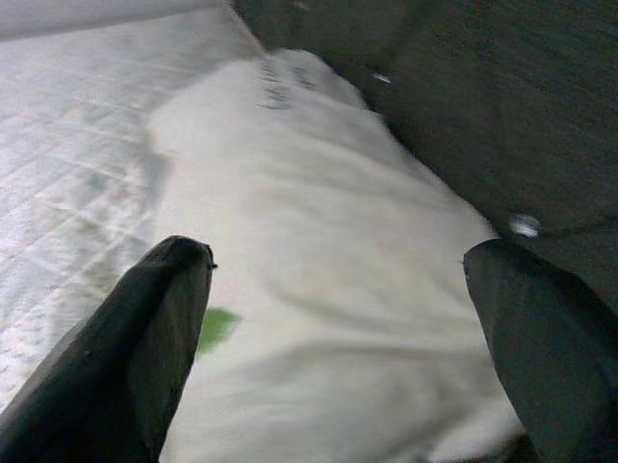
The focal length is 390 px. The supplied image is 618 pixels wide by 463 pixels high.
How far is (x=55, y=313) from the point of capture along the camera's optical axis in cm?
48.0

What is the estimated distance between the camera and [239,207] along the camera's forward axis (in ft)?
1.15

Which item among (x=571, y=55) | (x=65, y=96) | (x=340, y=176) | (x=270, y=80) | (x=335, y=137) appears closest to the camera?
(x=571, y=55)

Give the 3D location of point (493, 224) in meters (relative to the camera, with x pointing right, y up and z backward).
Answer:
(0.162, 0.005, -0.349)

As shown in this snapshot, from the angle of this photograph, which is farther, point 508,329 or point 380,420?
point 380,420

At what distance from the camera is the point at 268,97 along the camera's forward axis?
0.48m

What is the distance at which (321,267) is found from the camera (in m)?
0.30

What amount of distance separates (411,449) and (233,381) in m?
0.13

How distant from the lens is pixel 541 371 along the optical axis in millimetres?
74

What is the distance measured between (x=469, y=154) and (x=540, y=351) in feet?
1.03

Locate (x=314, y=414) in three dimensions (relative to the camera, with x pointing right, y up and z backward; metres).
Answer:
(0.003, -0.123, -0.265)

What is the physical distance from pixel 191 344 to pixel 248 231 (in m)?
0.24

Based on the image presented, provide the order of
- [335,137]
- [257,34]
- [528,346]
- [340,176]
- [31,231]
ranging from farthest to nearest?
[257,34] > [31,231] > [335,137] > [340,176] > [528,346]

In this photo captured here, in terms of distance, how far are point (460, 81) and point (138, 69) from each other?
0.85 metres

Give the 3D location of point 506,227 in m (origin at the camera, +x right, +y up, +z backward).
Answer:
(0.166, 0.002, -0.335)

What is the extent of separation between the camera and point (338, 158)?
14.62 inches

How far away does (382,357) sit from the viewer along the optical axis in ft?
0.86

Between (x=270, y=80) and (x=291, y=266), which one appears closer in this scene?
(x=291, y=266)

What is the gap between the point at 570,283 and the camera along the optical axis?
2.91 inches

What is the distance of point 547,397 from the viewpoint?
7.3cm

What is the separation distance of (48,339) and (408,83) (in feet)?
1.63

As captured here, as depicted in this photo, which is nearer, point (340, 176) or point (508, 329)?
point (508, 329)

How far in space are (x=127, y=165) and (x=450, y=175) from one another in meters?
0.55
